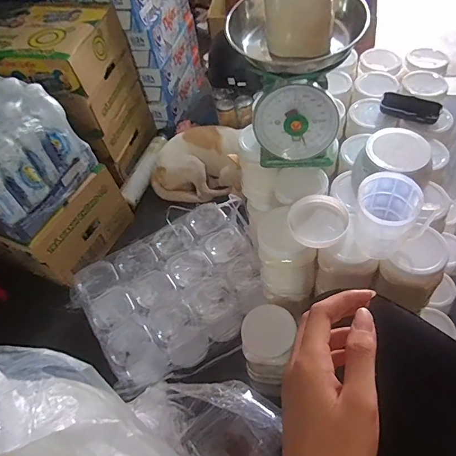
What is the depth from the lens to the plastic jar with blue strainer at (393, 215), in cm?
55.2
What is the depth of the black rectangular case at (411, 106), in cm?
72.1
